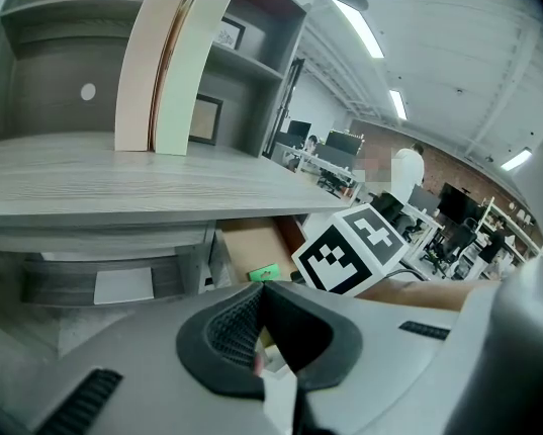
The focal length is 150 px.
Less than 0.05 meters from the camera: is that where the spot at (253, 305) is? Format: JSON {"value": false}
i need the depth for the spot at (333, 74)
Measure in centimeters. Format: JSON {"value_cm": 253.0}
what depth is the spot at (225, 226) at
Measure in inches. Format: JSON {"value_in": 11.7}
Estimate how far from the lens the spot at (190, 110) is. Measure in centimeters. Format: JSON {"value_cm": 21.2}
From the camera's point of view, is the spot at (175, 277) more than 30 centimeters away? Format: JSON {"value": true}
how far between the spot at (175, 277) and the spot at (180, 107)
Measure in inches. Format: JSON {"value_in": 20.5}
